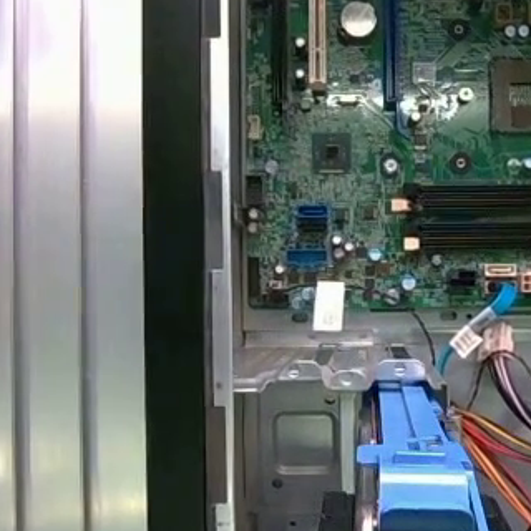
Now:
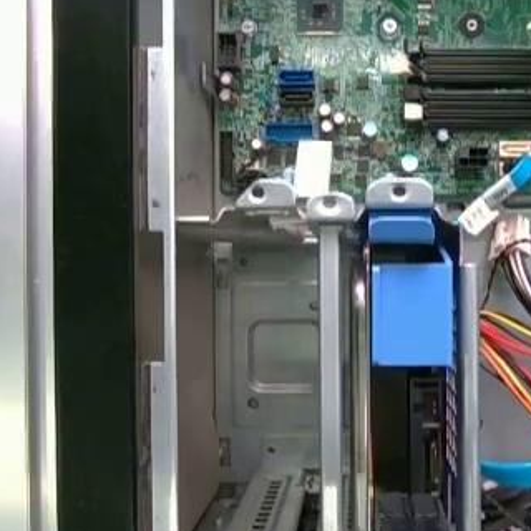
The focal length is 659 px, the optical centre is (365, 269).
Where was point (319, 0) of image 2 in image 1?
[331, 144]
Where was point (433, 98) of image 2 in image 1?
[428, 228]
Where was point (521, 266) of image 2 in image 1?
[504, 369]
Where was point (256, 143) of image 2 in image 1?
[279, 268]
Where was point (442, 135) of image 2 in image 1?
[436, 260]
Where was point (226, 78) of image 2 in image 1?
[253, 213]
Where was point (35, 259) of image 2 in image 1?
[89, 361]
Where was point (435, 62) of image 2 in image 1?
[430, 197]
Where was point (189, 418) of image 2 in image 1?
hidden
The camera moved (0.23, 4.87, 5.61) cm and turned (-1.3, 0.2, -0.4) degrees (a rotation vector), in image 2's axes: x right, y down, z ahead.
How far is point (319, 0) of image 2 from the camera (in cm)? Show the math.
In image 1: (331, 144)
Lens distortion: small
With the camera's turn undone = (331, 144) rotated by (1.3, -0.2, 0.4) degrees = (329, 128)
Parallax in y = 128 - 0 = 128 px
Pixels from centre = 128 - 269 = -141 px
Depth = (focal length * move down - pixels from centre * move ahead) / parallax = (659 * 4.87 - (-141) * 5.61) / 128 = (3209.33 - (-791.01)) / 128 = 4000.34 / 128 = 31.3 cm
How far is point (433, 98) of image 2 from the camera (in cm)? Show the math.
In image 1: (428, 228)
Lens distortion: small
With the camera's turn undone = (428, 228) rotated by (1.3, -0.2, 0.4) degrees = (426, 213)
Parallax in y = 213 - 98 = 115 px
Pixels from centre = 213 - 269 = -56 px
Depth = (focal length * move down - pixels from centre * move ahead) / parallax = (659 * 4.87 - (-56) * 5.61) / 115 = (3209.33 - (-314.16)) / 115 = 3523.49 / 115 = 30.6 cm
